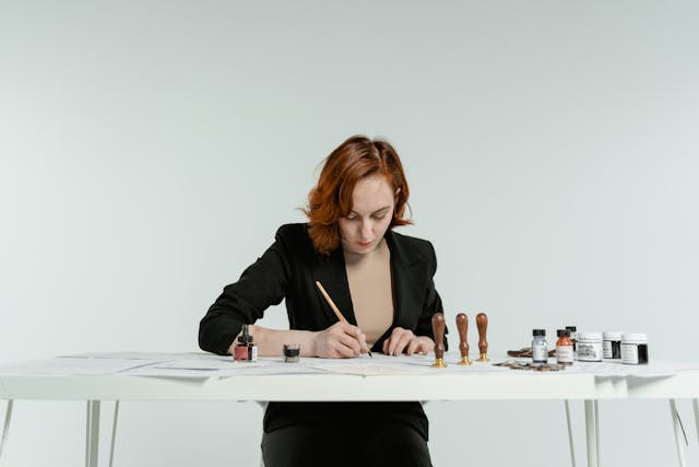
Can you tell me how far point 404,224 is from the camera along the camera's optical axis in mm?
2080

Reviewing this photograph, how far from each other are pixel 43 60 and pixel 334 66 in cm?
150

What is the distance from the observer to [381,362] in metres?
1.45

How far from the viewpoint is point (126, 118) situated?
3254 mm

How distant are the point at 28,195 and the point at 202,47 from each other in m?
1.15

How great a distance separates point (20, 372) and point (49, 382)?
0.10m

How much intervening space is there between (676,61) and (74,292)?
326 cm

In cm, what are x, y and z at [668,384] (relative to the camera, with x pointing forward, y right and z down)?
(118, 59, 28)

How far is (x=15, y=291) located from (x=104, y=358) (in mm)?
1875

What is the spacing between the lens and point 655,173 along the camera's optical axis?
3230mm

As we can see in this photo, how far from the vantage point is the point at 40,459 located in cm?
308

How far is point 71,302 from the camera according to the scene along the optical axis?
3.14m

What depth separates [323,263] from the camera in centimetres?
193

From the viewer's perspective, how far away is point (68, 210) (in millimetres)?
3191

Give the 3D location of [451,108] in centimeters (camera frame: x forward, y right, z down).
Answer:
(329, 53, -64)

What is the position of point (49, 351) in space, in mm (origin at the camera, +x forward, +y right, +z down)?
(3117, -1465, 576)

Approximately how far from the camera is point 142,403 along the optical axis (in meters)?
3.04

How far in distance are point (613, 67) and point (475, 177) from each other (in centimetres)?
92
